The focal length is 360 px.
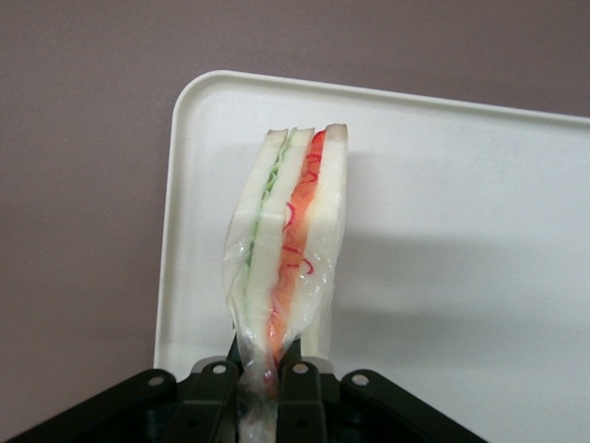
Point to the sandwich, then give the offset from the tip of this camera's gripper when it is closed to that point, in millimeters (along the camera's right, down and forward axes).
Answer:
(290, 250), offset (9, -42, -13)

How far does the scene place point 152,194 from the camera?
0.256 metres

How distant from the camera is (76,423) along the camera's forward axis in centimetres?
9.2

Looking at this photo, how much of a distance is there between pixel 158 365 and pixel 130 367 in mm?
28

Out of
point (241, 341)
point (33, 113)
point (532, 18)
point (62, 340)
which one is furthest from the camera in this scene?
point (62, 340)

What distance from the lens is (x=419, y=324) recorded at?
0.260 metres

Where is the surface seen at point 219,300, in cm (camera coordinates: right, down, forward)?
(-5.7, 5.4, 26.2)

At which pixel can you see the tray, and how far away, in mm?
[461,232], 250 mm

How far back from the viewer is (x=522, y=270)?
9.93 inches

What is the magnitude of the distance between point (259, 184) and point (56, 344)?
22.7 cm

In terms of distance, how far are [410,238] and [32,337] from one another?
296 millimetres

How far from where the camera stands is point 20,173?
0.844 feet

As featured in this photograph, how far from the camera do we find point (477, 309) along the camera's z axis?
25.7 centimetres

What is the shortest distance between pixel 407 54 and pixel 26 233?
0.300 metres

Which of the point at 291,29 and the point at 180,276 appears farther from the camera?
the point at 180,276

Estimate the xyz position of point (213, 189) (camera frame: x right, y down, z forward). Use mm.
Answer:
(-59, -26, 251)

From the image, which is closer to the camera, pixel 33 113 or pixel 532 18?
pixel 532 18

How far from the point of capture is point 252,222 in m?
0.159

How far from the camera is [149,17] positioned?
9.38 inches
